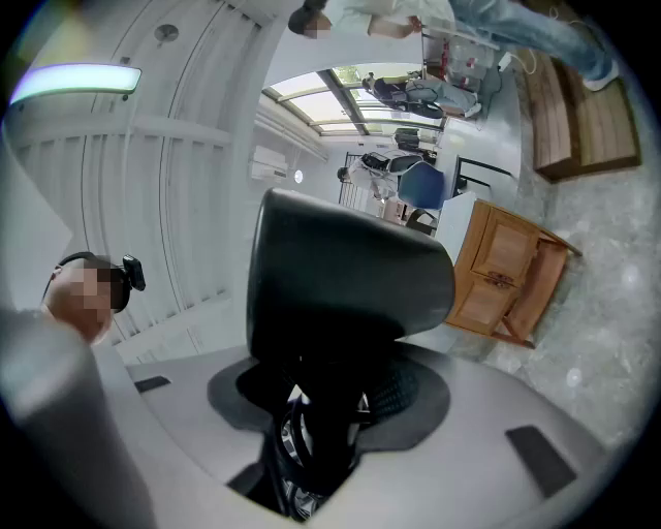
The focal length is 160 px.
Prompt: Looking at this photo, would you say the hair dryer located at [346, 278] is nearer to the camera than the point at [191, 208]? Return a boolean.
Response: true

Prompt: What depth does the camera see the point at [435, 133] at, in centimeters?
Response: Depth: 305.9 cm.

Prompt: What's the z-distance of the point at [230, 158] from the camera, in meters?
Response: Close to 1.261 m.

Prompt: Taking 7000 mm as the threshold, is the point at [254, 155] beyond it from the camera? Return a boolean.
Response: false

